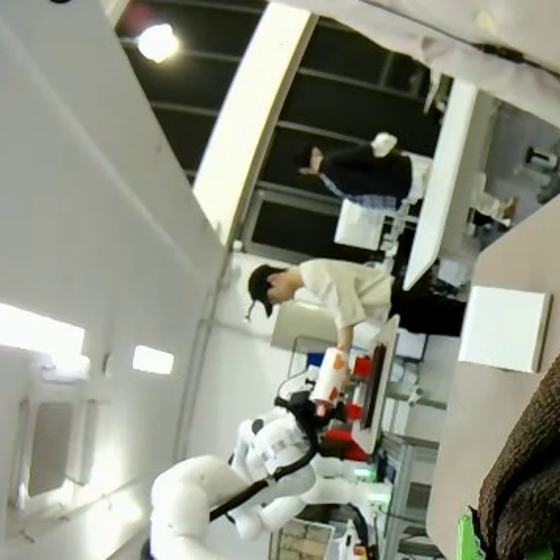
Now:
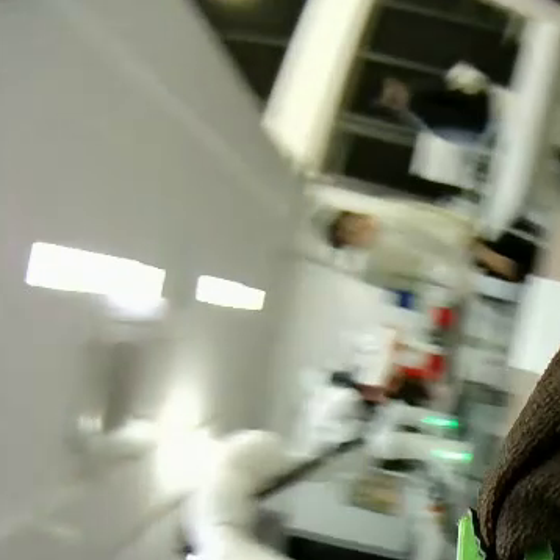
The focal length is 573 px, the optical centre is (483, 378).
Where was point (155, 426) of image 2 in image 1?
[83, 487]
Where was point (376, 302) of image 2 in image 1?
[285, 365]
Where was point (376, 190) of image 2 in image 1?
[287, 256]
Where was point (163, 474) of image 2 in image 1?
[91, 537]
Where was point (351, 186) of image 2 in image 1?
[261, 253]
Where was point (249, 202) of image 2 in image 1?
[167, 267]
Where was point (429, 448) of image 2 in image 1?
[354, 490]
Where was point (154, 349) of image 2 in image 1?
[81, 410]
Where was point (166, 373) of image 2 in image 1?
[92, 434]
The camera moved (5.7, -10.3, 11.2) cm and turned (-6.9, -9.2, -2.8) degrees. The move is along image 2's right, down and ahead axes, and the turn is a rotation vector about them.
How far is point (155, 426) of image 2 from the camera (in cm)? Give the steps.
Same point in image 1: (83, 487)
Lens distortion: too large to triangulate
Estimated depth ≈ 308.7 cm
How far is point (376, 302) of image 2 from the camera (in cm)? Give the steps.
Same point in image 1: (285, 365)
Lens distortion: too large to triangulate
Estimated depth ≈ 577.8 cm
